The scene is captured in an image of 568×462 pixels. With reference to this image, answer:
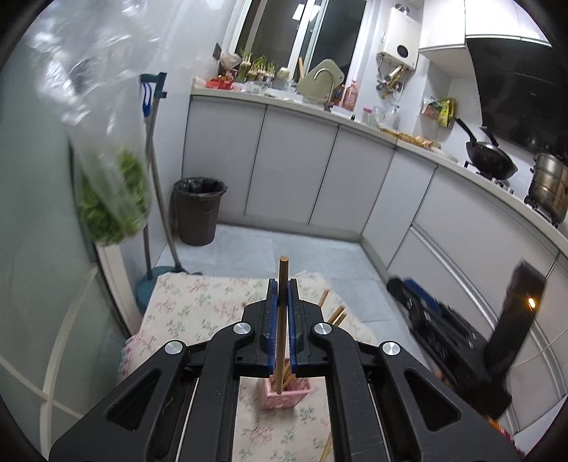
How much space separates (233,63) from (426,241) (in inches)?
66.29

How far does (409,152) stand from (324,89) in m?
0.75

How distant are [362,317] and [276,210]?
0.78 m

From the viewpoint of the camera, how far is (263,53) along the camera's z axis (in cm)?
130.0

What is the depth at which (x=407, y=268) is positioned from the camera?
3.256 feet

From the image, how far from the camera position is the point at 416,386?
5.0 centimetres

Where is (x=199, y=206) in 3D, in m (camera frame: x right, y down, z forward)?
(-0.398, -0.120, 0.969)

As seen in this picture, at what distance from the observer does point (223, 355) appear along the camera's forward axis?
0.211ft

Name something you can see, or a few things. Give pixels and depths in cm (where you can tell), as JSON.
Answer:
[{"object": "floral-cloth table", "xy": [199, 305], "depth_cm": 48.5}, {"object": "pink slotted holder", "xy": [284, 393]}, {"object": "wok", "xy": [491, 162]}, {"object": "wooden chopstick", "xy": [282, 320]}, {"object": "pot", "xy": [548, 188]}]

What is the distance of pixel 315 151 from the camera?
1.14m

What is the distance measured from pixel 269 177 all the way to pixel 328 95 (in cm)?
81.7

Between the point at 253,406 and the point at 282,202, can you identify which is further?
the point at 282,202

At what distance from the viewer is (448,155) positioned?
1.19m

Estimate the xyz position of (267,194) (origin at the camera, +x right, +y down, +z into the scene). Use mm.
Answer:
(-96, -219, 1251)

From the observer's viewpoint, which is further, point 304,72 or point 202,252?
point 304,72

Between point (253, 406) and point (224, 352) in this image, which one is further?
point (253, 406)

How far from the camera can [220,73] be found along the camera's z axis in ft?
4.10

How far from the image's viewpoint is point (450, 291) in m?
0.69
